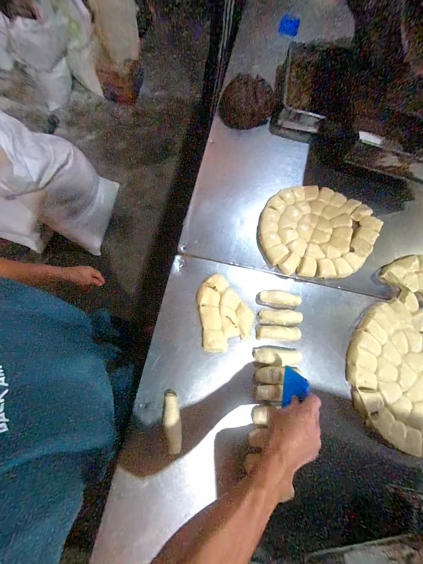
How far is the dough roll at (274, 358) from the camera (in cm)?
49.9
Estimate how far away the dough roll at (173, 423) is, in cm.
45.4
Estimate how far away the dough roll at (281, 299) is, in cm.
54.3
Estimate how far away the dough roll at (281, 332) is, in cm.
51.8
